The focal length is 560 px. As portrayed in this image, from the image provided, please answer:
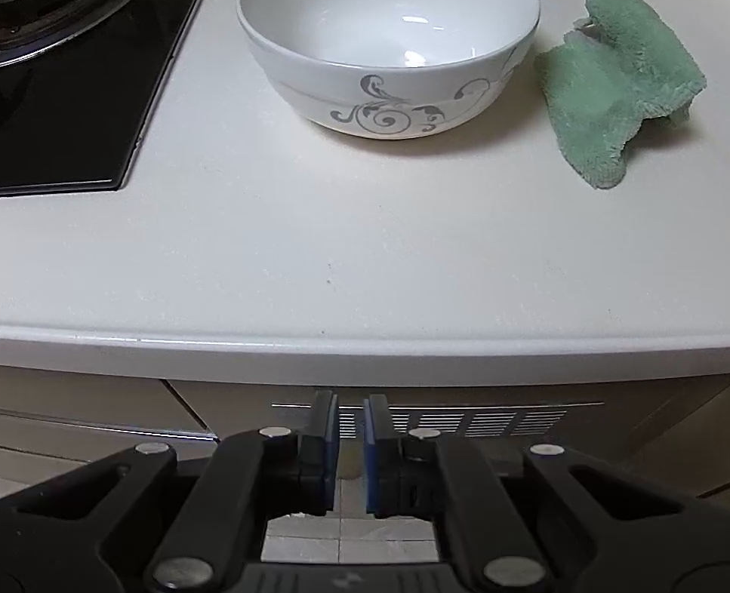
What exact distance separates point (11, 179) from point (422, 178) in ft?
0.782

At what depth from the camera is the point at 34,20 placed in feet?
1.167

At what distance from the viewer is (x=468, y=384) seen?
254 mm

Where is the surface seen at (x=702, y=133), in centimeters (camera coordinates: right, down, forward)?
(21.5, -10.1, 30.1)

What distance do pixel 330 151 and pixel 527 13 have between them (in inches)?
4.97

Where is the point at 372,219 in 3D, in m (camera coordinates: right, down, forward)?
(0.004, -0.036, 0.268)

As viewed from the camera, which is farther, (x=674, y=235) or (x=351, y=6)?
(x=351, y=6)

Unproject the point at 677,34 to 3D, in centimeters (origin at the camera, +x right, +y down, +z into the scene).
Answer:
(24.7, -20.3, 35.9)

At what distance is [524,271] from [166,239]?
0.171 metres

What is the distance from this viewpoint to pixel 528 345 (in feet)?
0.772

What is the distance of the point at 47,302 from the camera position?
24.7 centimetres

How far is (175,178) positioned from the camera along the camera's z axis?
284 mm

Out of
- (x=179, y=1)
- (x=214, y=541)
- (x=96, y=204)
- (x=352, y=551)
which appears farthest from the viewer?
(x=352, y=551)

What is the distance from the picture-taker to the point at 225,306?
0.246 metres

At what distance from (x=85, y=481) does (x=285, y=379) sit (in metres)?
0.173

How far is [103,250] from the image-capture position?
26.1cm

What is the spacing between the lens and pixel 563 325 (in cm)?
24.0

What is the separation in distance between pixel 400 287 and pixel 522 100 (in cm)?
14.8

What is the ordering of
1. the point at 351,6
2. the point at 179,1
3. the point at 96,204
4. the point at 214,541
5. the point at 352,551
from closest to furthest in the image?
the point at 214,541 < the point at 96,204 < the point at 351,6 < the point at 179,1 < the point at 352,551

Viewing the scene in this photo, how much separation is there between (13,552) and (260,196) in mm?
235

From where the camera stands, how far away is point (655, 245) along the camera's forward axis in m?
0.260

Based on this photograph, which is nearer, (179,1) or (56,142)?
(56,142)

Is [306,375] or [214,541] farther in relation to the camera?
[306,375]
